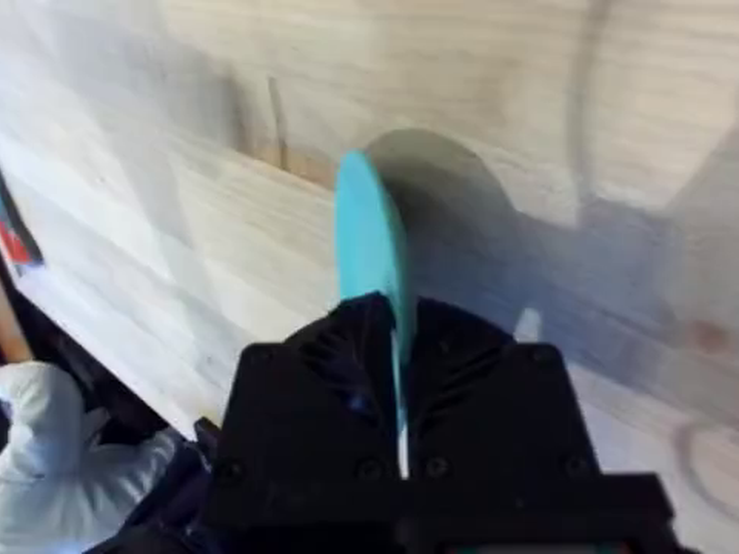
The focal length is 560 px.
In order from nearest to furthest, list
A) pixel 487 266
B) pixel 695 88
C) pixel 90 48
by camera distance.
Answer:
1. pixel 695 88
2. pixel 487 266
3. pixel 90 48

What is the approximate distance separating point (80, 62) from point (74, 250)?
0.236 meters

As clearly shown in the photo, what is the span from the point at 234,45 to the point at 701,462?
26.2 cm

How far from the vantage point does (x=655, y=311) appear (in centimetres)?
18.4

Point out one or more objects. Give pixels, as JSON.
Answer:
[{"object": "teal plate", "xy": [368, 239]}]

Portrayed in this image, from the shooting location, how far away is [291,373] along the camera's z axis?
0.144 metres

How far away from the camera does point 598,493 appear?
101mm

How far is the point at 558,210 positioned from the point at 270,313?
215 millimetres

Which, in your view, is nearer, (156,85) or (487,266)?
(487,266)

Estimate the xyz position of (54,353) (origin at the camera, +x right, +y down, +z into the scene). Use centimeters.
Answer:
(-73.6, 17.8, 135.8)

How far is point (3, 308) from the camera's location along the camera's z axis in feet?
4.267

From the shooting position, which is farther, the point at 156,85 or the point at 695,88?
the point at 156,85

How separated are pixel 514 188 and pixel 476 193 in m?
0.017

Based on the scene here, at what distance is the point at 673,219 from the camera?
166mm

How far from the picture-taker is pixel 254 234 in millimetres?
329

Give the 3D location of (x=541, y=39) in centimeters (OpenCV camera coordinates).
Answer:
(5.2, -7.2, 16.8)

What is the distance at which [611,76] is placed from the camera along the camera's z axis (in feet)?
0.523

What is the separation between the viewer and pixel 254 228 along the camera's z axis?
326 millimetres
